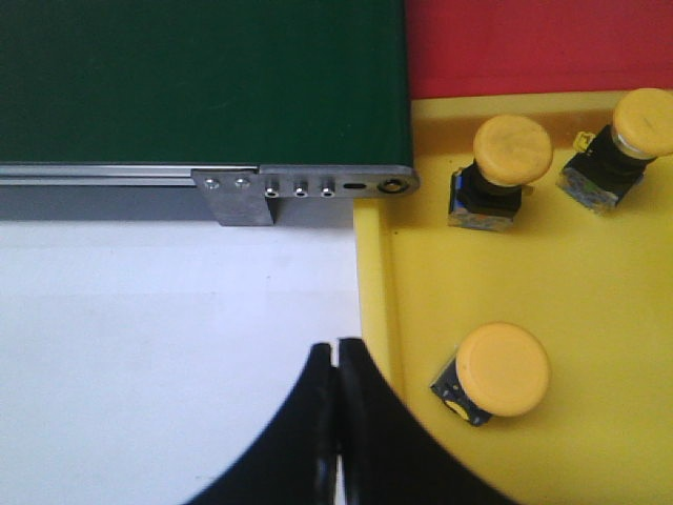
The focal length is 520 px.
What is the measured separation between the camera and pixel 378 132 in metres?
0.263

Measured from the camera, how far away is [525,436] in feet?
0.905

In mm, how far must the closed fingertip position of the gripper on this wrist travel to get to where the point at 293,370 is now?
180

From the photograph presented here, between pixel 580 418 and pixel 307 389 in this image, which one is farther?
pixel 580 418

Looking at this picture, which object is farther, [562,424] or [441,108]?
[441,108]

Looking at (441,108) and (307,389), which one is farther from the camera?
(441,108)

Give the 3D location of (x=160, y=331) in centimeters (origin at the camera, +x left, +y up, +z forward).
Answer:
(9.9, -5.2, 29.8)

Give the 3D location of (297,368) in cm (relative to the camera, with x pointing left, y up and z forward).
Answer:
(2.0, -7.2, 29.1)

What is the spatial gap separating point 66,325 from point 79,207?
0.243ft

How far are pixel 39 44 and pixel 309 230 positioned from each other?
17.9 centimetres

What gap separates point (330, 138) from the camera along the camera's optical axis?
26.2cm

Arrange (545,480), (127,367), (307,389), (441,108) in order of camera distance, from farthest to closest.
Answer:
1. (441,108)
2. (127,367)
3. (545,480)
4. (307,389)

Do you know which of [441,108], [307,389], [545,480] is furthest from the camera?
[441,108]

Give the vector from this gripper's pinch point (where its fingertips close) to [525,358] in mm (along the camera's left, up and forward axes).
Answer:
(-77, -17, 99)

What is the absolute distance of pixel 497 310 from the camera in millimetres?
300

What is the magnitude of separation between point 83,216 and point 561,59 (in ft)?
1.096

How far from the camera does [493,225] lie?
0.307 metres

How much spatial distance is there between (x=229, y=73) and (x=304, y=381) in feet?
0.721

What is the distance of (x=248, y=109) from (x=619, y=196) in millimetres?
216

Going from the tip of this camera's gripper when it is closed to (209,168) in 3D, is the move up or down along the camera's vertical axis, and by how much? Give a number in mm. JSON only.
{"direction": "up", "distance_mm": 67}

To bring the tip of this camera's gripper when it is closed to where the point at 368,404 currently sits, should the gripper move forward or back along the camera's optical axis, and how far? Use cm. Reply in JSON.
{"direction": "back", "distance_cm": 3.2}

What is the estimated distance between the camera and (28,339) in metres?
0.297

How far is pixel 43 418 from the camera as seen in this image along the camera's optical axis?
0.282 m

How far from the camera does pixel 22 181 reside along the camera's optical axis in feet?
0.881

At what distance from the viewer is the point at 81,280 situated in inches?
12.18

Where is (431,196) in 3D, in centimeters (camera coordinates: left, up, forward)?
(-6.2, 2.8, 32.6)

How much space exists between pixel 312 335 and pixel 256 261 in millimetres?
57
